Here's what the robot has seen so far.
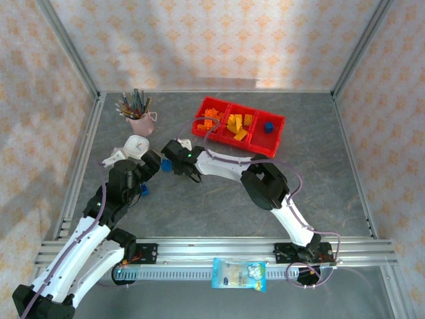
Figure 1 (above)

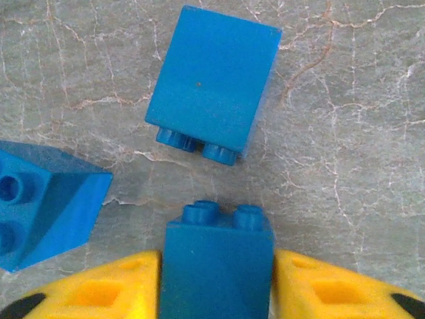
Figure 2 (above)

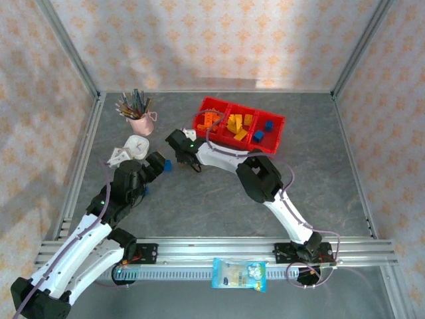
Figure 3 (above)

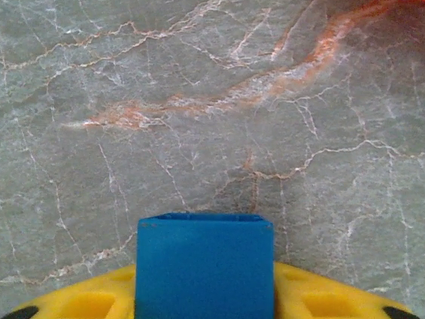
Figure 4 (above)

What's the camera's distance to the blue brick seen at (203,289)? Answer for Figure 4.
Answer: 68 mm
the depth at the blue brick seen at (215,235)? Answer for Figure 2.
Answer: 86 mm
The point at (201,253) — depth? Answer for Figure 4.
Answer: 69 mm
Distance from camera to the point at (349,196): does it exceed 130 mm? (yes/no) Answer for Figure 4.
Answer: No
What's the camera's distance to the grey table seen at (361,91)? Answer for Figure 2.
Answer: 109 mm
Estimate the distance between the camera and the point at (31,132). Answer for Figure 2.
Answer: 129 mm
